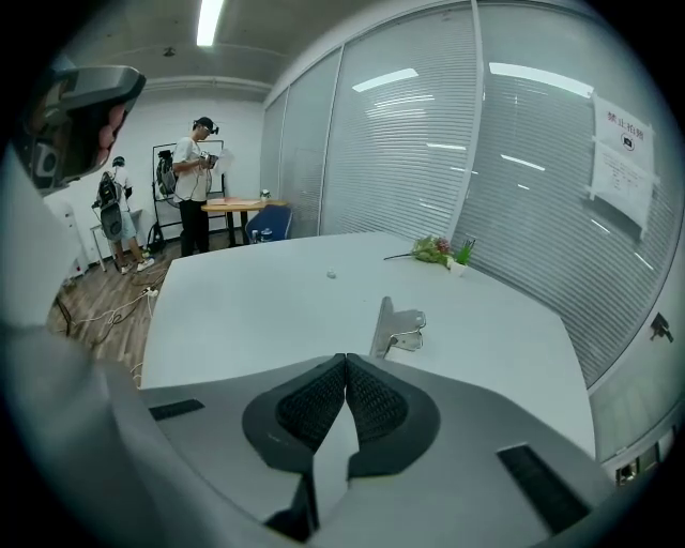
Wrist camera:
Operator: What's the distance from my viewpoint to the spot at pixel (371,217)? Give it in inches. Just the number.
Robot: 39.7
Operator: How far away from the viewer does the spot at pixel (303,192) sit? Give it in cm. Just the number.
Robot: 154.3
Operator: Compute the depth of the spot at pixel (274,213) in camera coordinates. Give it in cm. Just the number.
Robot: 100.0
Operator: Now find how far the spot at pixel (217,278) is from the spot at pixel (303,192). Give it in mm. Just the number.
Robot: 1504
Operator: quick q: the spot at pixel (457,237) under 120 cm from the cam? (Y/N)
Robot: Y
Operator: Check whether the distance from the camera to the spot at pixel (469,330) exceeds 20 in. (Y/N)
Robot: N
